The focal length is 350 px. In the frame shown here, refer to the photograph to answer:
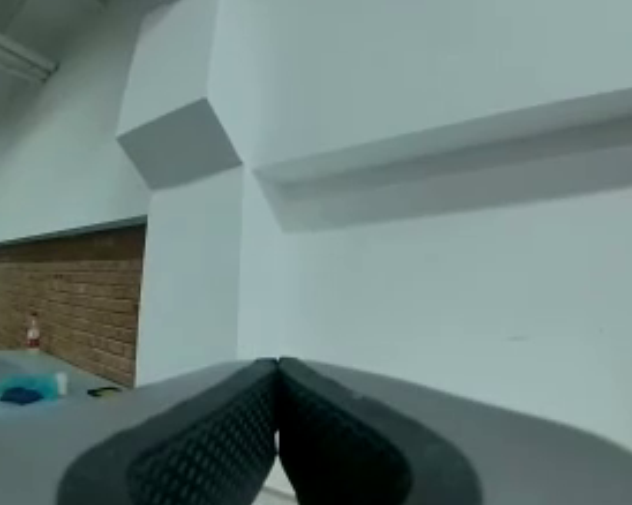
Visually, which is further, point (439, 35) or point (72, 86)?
point (72, 86)

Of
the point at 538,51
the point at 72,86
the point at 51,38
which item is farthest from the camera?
the point at 51,38

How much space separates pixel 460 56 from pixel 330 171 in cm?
42.1

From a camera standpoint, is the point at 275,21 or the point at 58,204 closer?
the point at 275,21

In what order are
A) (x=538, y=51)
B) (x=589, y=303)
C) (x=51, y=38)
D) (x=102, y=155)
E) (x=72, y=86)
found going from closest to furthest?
1. (x=538, y=51)
2. (x=589, y=303)
3. (x=102, y=155)
4. (x=72, y=86)
5. (x=51, y=38)

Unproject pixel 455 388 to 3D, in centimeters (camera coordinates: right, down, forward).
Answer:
(30.5, 30.2, 74.1)

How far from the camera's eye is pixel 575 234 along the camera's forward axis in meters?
0.66

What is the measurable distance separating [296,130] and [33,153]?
2.13 meters

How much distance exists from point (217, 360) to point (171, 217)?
42.9cm

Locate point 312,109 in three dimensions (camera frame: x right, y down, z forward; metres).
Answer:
(-0.004, -0.348, 0.802)

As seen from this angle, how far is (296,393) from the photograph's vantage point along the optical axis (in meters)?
0.10

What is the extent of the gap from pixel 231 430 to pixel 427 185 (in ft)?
2.67

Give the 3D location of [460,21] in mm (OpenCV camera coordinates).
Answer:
(336, -498, 648)

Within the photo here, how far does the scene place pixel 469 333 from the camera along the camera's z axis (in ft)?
2.43

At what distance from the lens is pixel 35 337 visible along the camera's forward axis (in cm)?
152.6

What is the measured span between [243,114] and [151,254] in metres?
0.50

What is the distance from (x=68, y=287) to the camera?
1.55 meters

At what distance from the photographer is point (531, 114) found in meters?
0.60

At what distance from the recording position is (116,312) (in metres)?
1.33

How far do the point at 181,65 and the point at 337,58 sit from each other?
0.43 metres

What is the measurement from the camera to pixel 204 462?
0.07 m

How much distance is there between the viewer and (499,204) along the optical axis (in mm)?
737

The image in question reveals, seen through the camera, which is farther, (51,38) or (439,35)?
(51,38)
